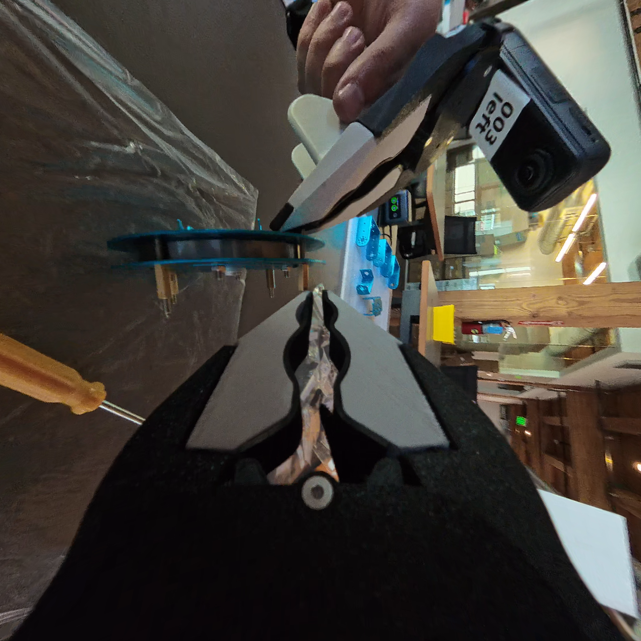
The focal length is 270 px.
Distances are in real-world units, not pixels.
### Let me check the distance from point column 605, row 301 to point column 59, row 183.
299.6 centimeters

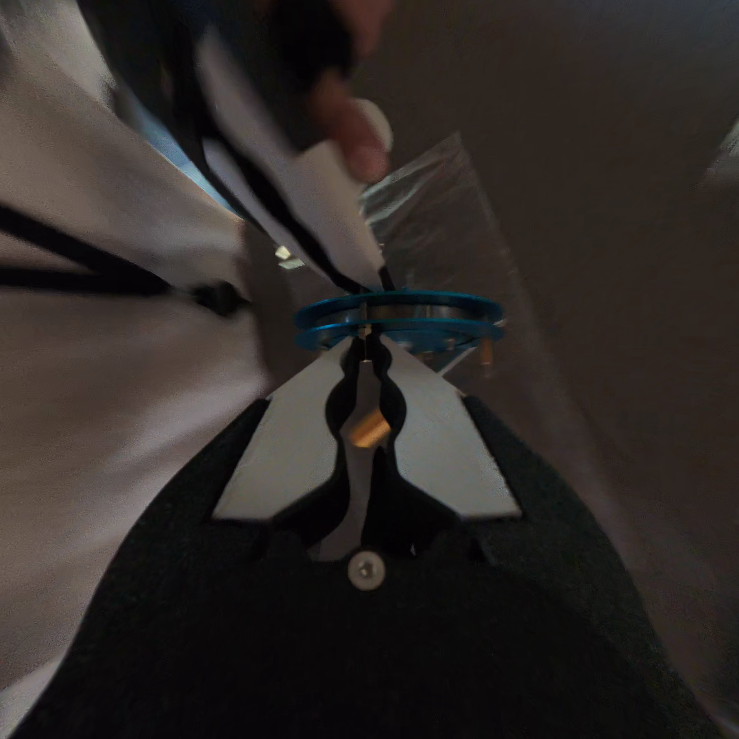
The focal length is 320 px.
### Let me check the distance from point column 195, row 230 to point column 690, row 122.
35.0 centimeters

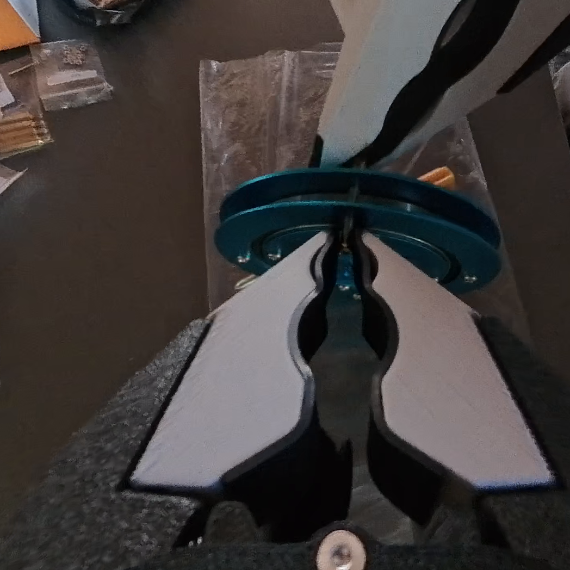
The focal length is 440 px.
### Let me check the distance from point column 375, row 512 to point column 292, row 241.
13.9 centimeters

